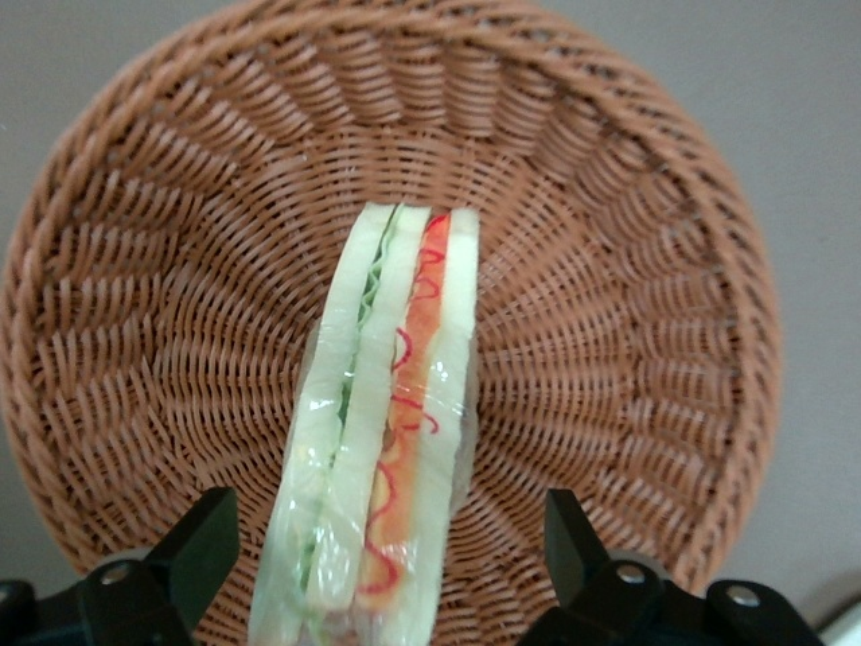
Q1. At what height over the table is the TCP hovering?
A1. Roughly 9.1cm

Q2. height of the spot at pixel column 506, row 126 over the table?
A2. Roughly 2.1cm

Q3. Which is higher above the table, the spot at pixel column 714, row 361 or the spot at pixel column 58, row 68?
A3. The spot at pixel column 714, row 361

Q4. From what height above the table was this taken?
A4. Roughly 24.1cm

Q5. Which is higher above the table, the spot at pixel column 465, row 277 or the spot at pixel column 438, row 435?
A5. The spot at pixel column 438, row 435

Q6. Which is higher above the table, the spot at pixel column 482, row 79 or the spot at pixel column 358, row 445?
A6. The spot at pixel column 358, row 445

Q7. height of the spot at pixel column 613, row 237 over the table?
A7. Roughly 1.8cm

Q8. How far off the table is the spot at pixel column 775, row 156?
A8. Roughly 0.0cm

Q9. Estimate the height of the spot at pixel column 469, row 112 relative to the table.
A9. Roughly 2.0cm

